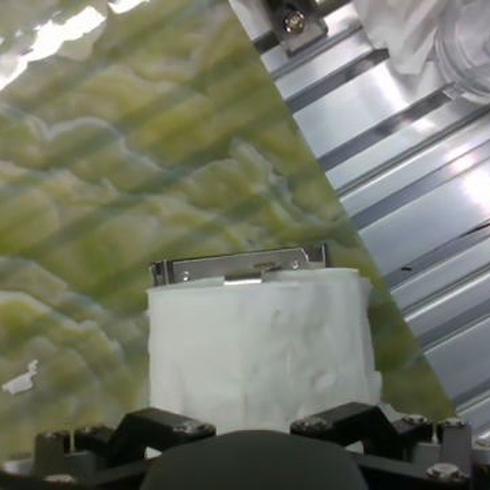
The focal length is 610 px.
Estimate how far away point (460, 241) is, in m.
0.357
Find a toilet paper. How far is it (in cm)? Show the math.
Location: (262, 353)
Opposite edges: (150, 364), (370, 343)
Apparent size = √((370 - 150)² + (364 - 343)²) = 221 px
Real size ≈ 9.6 cm
Depth = focal length · real size / apparent size = 610 · 9.6 / 221 = 26.5 cm
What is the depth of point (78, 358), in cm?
36.9
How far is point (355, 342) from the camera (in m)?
0.261
